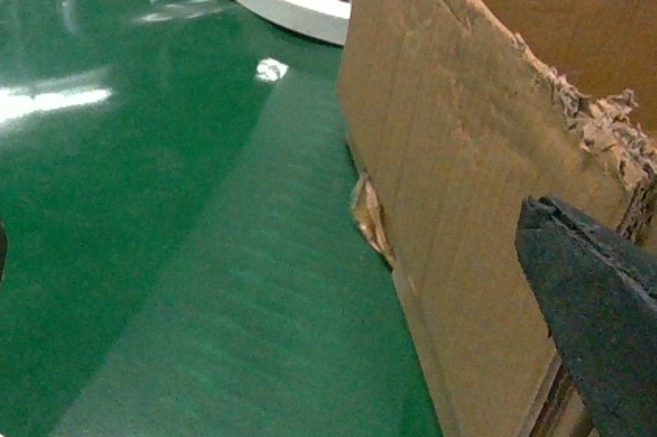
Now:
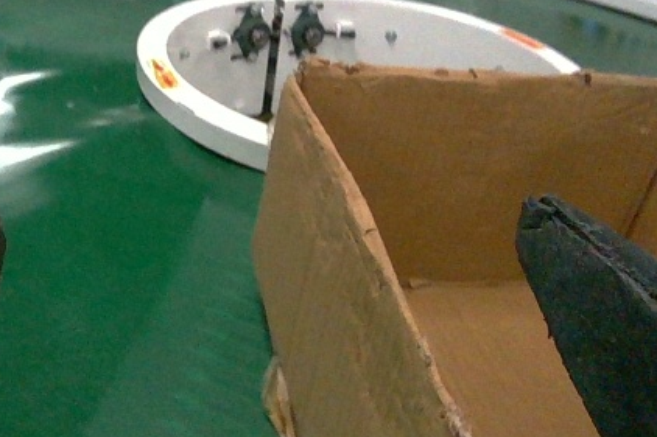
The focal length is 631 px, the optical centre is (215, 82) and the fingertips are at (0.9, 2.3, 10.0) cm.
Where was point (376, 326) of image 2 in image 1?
[468, 61]
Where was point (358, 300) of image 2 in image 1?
[450, 52]
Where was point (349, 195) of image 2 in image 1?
out of view
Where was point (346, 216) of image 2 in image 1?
out of view
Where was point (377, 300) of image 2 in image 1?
[469, 37]
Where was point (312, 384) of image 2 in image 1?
[402, 168]
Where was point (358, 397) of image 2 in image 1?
[451, 138]
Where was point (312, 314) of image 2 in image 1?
[401, 106]
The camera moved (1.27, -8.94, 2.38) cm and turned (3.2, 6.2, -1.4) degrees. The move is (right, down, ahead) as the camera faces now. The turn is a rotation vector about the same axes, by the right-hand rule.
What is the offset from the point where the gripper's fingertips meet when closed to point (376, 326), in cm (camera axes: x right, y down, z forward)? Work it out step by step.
Match in image 1: (468, 61)
Lens distortion: small
Without the rotation = (468, 61) rotated by (-3.2, -6.2, 1.4) degrees = (392, 102)
Shift in y = 102 - 326 = -224 px
Pixels from centre = 102 - 82 = 20 px
Depth = (focal length * move down - pixels from centre * move ahead) / shift = (631 * (-8.94) - 20 * 2.38) / (-224) = (-5641.14 - 47.6) / (-224) = -5688.74 / (-224) = 25.4 cm
Right of the camera = (x - centre x) * depth / focal length = (376 - 215) * 25.4 / 631 = 6.5 cm
Down from the camera = (y - centre y) * depth / focal length = (326 - 82) * 25.4 / 631 = 9.8 cm
Offset = (right, down, depth) - fingertips = (6.5, 9.8, 25.4) - (0.9, 2.3, 10.0) = (5.6, 7.5, 15.4) cm
Would the fingertips close on that exact spot? no
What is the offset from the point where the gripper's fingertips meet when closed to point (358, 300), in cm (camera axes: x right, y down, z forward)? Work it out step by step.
Match in image 1: (450, 52)
Lens distortion: small
Without the rotation = (450, 52) rotated by (-3.2, -6.2, 1.4) degrees = (375, 92)
Shift in y = 92 - 300 = -208 px
Pixels from centre = 92 - 82 = 10 px
Depth = (focal length * move down - pixels from centre * move ahead) / shift = (631 * (-8.94) - 10 * 2.38) / (-208) = (-5641.14 - 23.8) / (-208) = -5664.94 / (-208) = 27.2 cm
Right of the camera = (x - centre x) * depth / focal length = (358 - 215) * 27.2 / 631 = 6.2 cm
Down from the camera = (y - centre y) * depth / focal length = (300 - 82) * 27.2 / 631 = 9.4 cm
Offset = (right, down, depth) - fingertips = (6.2, 9.4, 27.2) - (0.9, 2.3, 10.0) = (5.3, 7.1, 17.2) cm
Would the fingertips close on that exact spot? no
